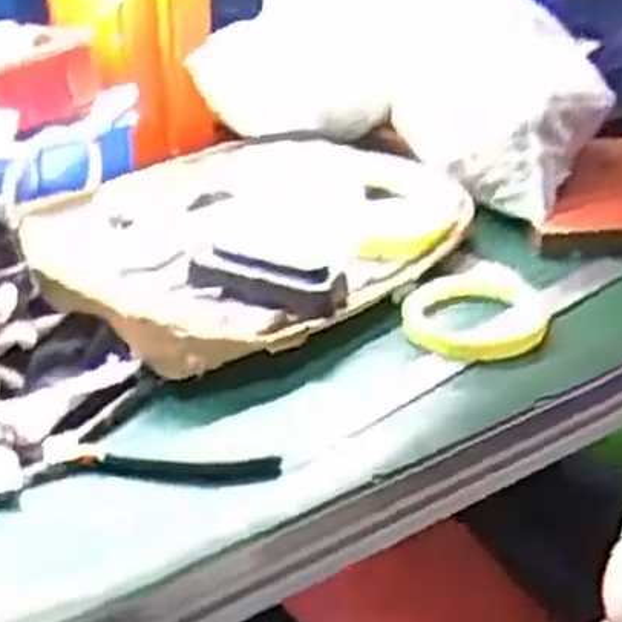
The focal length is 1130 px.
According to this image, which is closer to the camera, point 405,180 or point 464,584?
point 405,180

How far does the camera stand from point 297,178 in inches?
35.59

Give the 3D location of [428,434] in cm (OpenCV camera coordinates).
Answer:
(6.7, 7.1, 65.2)

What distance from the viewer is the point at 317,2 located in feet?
3.202

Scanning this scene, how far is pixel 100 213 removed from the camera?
0.836 meters

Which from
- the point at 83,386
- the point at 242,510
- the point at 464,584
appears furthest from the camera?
the point at 464,584

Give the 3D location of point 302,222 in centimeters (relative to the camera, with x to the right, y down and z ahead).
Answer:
(-0.7, -6.6, 85.2)

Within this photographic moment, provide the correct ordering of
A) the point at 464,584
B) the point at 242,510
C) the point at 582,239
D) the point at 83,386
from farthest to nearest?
the point at 464,584
the point at 582,239
the point at 83,386
the point at 242,510

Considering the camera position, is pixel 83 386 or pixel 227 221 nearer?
pixel 83 386

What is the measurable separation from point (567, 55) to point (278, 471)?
0.389 meters

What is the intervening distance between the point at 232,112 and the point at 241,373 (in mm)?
348

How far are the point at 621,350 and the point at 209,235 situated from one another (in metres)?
0.309

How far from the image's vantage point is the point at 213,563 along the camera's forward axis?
1.857 feet

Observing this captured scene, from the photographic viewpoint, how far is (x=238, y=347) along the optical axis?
27.20 inches

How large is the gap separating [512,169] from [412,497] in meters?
0.305

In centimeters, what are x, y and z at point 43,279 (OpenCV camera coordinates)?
(-17.7, -2.1, 73.9)

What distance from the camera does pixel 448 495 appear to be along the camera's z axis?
66.2 cm

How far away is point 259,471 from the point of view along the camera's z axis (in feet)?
2.051

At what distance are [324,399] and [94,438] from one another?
0.464ft

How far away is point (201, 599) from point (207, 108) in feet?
1.674

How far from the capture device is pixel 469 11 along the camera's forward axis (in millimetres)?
967

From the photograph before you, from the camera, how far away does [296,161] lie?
0.927m

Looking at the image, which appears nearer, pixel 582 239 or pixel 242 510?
pixel 242 510
